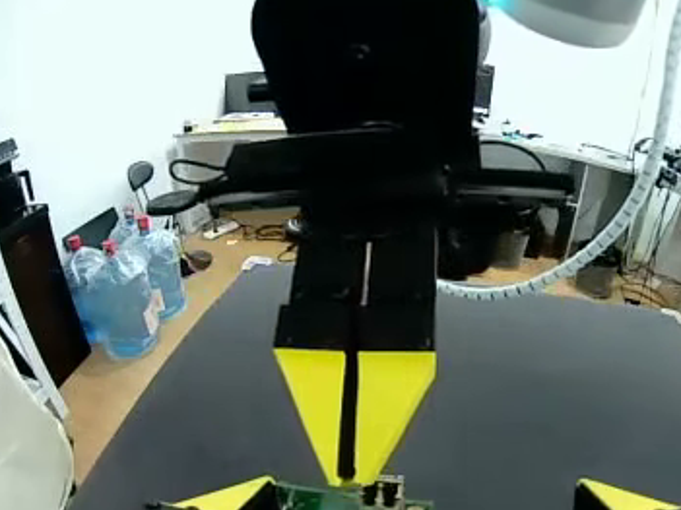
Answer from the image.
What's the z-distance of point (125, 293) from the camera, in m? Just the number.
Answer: 1.531
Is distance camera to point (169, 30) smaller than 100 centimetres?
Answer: nope
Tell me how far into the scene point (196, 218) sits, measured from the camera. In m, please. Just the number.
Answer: 2.916
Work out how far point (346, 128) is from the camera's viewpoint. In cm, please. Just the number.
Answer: 15.0
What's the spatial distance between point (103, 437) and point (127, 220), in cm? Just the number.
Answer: 113.1
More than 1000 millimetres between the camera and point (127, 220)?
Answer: yep
